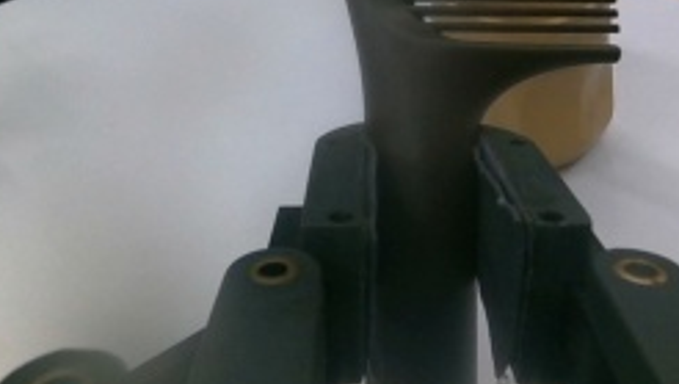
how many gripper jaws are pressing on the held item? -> Two jaws
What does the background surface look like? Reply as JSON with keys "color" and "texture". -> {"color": "white", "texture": "plain"}
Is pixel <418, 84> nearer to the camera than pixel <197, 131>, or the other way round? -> Pixel <418, 84>.
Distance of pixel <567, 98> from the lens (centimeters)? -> 24 cm.
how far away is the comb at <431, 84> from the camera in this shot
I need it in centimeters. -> 8 cm.
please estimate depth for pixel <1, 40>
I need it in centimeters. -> 45 cm.
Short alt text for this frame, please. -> Gripper holding a dark comb-like tool
